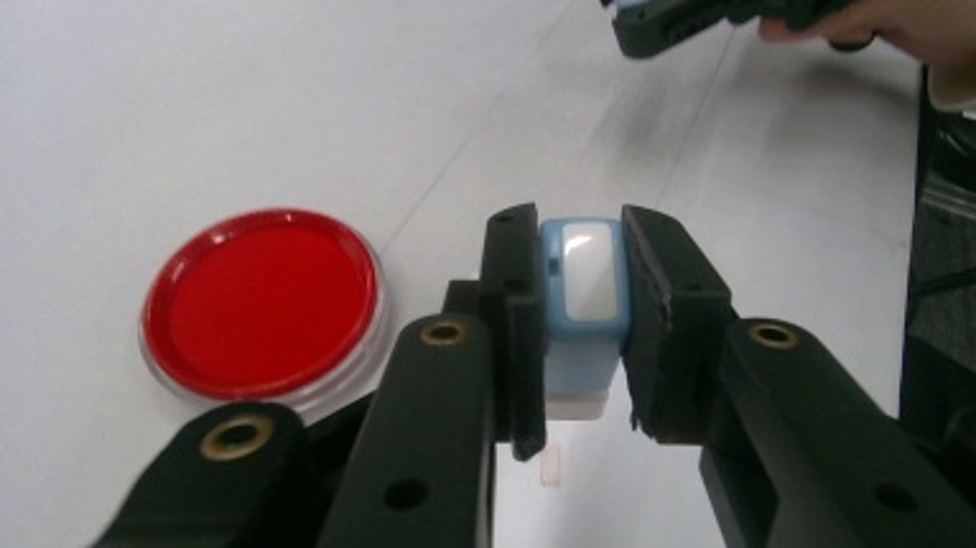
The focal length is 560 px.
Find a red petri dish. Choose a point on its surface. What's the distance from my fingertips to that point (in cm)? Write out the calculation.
Where the fingertips would meet: at (565, 282), depth ~ 10.8 cm
Red petri dish: at (263, 309), depth ~ 18.8 cm
Ahead = object depth - fingertip depth = 18.8 - 10.8 = 8.0 cm
Right of the fingertips ~ -9.9 cm
Down from the fingertips ~ 0.6 cm
Distance = sqrt(ahead**2 + right**2 + down**2) = sqrt(8.0**2 + (-9.9)**2 + 0.6**2) = 12.7 cm
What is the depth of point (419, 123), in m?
0.260
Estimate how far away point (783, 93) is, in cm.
29.4
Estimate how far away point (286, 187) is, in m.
0.233
